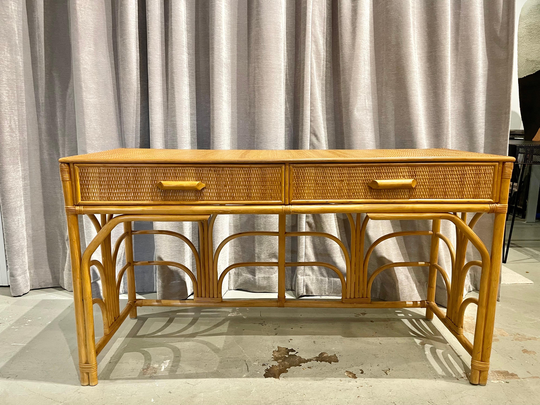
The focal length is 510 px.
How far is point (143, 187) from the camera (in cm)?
148.8
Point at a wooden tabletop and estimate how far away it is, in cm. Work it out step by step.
Pixel: (273, 155)
Opposite edges: (62, 158), (513, 158)
Span in the image = 513 − 62 = 451 px
Physical span ≈ 135.5 cm
Distance = focal length × physical span ÷ span in the image = 510 × 135.5 ÷ 451 = 153.2 cm
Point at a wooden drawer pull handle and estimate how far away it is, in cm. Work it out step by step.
Pixel: (392, 183)
Opposite edges: (368, 185), (416, 183)
Span in the image = √((416 − 368)² + (185 − 183)²) = 48 px
Physical span ≈ 14.0 cm
Distance = focal length × physical span ÷ span in the image = 510 × 14.0 ÷ 48 = 148.8 cm
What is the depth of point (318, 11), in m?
1.977
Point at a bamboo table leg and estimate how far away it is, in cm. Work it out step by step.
Pixel: (494, 281)
Opposite edges: (479, 383), (509, 163)
Span in the image = √((509 − 479)² + (383 − 163)²) = 222 px
Physical span ≈ 66.4 cm
Distance = focal length × physical span ÷ span in the image = 510 × 66.4 ÷ 222 = 152.5 cm
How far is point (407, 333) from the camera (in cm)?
183.7
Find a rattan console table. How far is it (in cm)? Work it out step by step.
Pixel: (283, 197)
Opposite edges: (69, 223), (504, 223)
Span in the image = 504 − 69 = 435 px
Physical span ≈ 127.8 cm
Distance = focal length × physical span ÷ span in the image = 510 × 127.8 ÷ 435 = 149.8 cm
